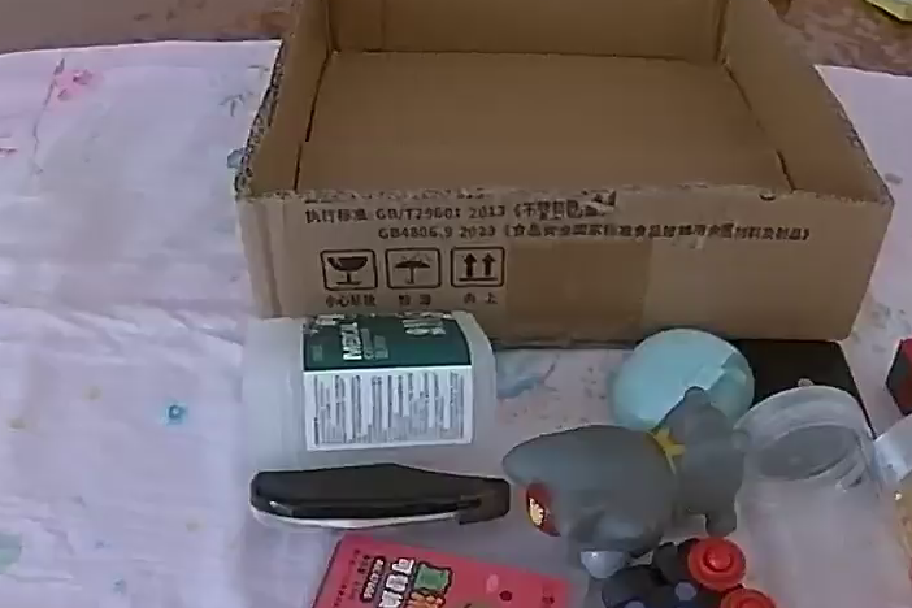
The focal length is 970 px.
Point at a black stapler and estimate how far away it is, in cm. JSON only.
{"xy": [374, 499], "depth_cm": 31.5}
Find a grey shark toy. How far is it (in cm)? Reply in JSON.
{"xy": [620, 490], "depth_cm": 29.4}
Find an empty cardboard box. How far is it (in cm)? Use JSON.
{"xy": [561, 263], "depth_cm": 35.3}
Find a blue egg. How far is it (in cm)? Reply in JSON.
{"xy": [685, 373], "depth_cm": 34.9}
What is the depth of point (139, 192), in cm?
46.6
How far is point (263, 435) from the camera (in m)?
0.313
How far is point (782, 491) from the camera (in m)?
0.335
